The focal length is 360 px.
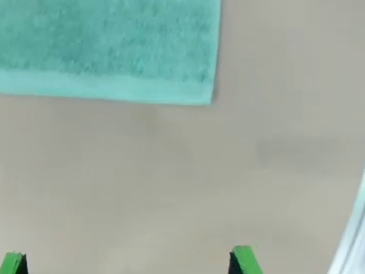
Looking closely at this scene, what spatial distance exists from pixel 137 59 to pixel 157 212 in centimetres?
12.9

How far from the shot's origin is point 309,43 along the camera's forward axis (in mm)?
265

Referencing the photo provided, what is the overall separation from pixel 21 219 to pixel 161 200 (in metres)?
0.14

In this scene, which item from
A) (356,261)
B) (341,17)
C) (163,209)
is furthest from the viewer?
(356,261)

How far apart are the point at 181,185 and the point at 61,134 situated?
0.354ft

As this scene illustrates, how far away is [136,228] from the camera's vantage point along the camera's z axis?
307mm

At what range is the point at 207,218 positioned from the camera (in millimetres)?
305

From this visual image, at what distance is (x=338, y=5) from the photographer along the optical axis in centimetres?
25.6

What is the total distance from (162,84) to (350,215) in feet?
0.68

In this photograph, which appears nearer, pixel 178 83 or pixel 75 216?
pixel 178 83

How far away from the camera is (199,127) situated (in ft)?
0.93

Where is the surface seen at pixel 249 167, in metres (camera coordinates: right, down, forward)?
(0.056, 0.025, 0.293)

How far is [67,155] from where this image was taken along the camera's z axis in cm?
28.8

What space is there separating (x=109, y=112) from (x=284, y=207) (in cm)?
16.9

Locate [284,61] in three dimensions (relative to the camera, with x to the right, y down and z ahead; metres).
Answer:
(0.080, -0.058, 0.269)

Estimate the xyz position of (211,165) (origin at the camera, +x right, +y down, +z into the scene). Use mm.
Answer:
(24, 23, 292)

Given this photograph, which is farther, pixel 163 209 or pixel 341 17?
pixel 163 209

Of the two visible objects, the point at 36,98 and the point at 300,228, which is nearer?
the point at 36,98

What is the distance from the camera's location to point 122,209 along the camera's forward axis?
0.992 ft

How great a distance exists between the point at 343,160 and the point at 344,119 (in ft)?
0.12

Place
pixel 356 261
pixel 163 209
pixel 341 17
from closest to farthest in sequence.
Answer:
pixel 341 17, pixel 163 209, pixel 356 261

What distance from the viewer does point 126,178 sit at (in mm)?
294

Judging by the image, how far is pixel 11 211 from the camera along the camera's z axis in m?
0.30
